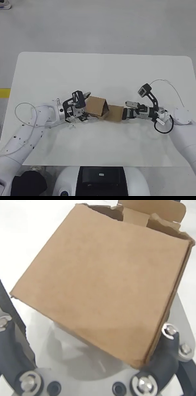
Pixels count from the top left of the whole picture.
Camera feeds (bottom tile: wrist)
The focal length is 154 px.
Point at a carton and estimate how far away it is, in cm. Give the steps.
Location: (103, 283)
Opposite edges: (47, 241), (169, 307)
Size in the image = √((169 - 47)² + (307 - 241)²) = 139 px
Physical size ≈ 8.7 cm
Distance = focal length × physical size / size in the image = 154 × 8.7 / 139 = 9.6 cm
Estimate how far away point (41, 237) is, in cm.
22.8
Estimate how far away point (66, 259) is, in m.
0.10
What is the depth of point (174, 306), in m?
0.10
